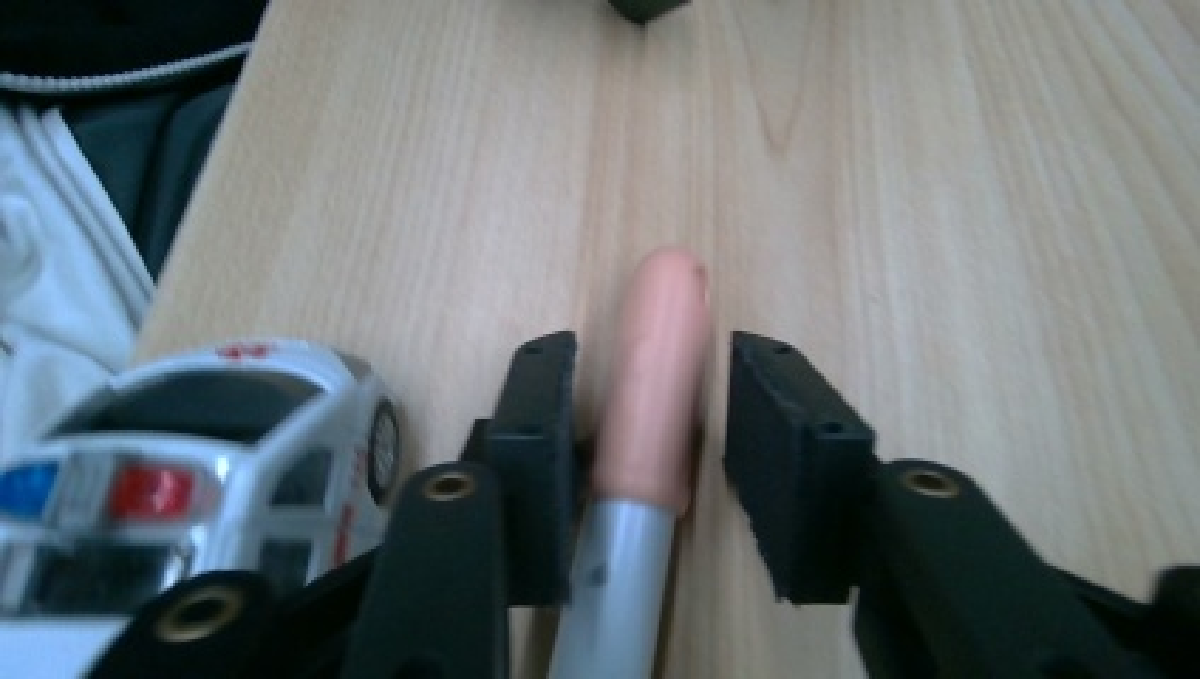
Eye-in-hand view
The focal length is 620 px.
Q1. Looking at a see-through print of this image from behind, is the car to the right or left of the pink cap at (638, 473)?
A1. right

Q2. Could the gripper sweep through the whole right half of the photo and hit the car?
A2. no

